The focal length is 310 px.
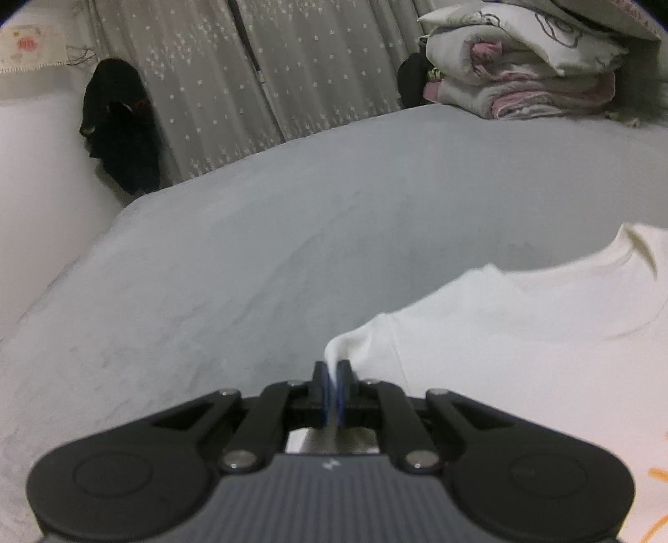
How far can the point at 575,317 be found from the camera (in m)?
0.133

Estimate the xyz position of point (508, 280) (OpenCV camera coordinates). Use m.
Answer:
(0.107, -0.009, 0.169)

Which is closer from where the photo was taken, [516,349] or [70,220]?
[516,349]

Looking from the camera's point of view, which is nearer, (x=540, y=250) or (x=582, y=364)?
(x=582, y=364)

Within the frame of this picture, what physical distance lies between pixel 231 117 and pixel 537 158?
2090 millimetres

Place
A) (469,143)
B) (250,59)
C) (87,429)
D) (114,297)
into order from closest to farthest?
(87,429) → (114,297) → (469,143) → (250,59)

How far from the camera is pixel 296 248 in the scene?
0.988 feet

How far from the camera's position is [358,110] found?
6.173 feet

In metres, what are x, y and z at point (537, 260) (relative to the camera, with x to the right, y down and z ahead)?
(0.141, -0.024, 0.181)

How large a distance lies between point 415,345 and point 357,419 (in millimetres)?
70

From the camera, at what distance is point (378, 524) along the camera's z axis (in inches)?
1.66

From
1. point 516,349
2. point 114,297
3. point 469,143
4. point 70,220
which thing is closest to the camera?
point 516,349

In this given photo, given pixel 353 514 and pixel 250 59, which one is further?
pixel 250 59

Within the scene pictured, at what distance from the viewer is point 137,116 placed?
154.9 cm

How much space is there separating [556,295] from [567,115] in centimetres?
74.0

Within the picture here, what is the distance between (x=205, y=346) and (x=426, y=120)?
82.9cm

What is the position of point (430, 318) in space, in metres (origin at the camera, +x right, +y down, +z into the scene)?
(0.054, 0.013, 0.167)

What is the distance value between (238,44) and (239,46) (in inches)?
0.90

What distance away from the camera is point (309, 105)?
1.851 meters

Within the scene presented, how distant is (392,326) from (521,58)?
2.718ft

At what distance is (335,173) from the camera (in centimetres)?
49.3

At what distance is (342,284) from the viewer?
229 mm

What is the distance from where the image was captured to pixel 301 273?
0.259 meters
